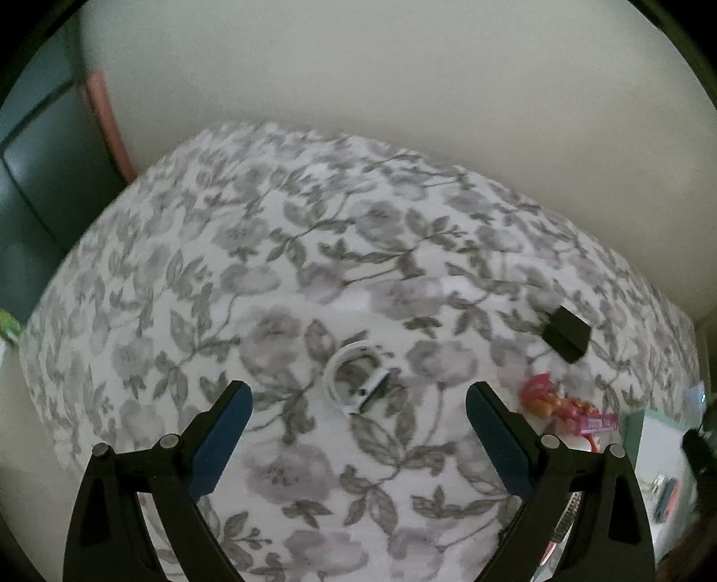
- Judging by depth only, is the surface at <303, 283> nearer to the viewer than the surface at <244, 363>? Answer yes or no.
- No.
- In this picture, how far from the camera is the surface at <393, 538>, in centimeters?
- About 16.3 centimeters.
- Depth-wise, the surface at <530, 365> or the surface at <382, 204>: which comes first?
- The surface at <530, 365>.
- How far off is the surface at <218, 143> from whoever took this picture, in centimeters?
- About 44.2 centimeters.
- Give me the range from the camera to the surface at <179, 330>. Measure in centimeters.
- About 24.5 centimeters.
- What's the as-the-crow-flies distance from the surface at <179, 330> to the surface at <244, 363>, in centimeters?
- About 8.9 centimeters.
